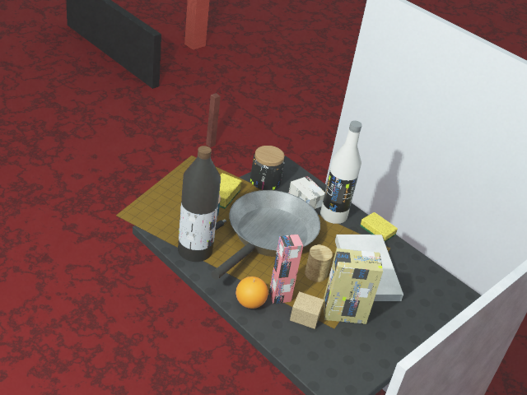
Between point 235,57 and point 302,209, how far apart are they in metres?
2.683

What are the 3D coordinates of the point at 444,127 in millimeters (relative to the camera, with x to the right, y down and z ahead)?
(508, -198, 2084)

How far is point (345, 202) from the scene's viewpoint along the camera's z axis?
77.78 inches

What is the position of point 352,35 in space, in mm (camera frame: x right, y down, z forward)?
(591, -1081, 4953)

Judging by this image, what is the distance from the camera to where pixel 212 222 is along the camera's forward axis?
178.1cm

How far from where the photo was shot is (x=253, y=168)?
2.073 metres

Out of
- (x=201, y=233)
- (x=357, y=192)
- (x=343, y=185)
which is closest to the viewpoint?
(x=201, y=233)

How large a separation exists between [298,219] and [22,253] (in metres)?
1.487

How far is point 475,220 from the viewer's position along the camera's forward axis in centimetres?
212.5

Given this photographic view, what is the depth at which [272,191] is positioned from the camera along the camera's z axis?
6.638 ft

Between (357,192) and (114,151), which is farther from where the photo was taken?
(114,151)

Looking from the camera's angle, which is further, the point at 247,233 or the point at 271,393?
the point at 271,393

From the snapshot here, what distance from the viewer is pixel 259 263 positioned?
6.107 feet

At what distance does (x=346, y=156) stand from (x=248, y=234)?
0.324m

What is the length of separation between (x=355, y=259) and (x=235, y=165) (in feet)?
6.764

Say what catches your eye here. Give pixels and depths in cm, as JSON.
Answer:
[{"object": "sponge", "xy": [379, 226], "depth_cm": 199.5}]

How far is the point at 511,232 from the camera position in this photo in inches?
80.60

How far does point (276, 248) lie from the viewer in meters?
1.908
